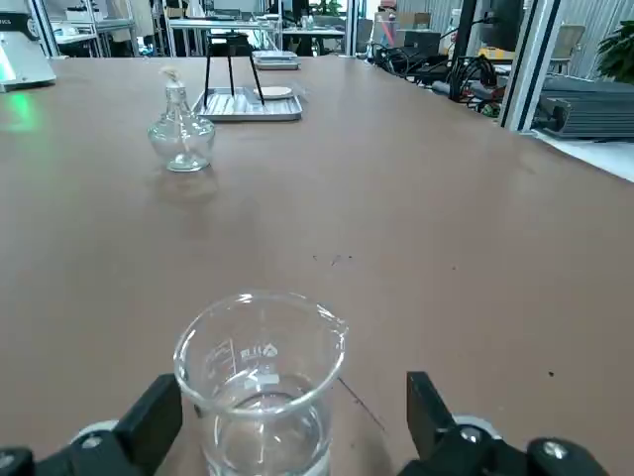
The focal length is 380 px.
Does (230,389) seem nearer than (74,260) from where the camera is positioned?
Yes

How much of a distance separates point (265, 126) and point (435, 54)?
3.334 ft

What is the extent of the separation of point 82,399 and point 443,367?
0.632ft

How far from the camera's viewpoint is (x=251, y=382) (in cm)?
17.4

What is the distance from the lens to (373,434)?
18.2 centimetres

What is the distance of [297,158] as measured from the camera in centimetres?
51.7

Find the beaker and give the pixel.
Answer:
(260, 381)

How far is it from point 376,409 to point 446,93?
3.015 ft

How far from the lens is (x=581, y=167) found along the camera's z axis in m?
0.513

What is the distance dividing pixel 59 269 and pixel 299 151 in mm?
338

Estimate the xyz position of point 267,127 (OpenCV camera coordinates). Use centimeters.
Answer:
(-8.5, -18.9, 64.6)

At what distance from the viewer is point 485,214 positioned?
0.384 m

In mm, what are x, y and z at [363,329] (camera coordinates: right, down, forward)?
(28, 57, 242)

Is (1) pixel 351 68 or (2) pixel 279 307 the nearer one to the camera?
(2) pixel 279 307

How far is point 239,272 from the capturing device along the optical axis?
0.291m

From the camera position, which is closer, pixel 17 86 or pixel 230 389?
pixel 230 389

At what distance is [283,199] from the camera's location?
0.402 metres

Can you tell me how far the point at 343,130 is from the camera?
2.093 feet
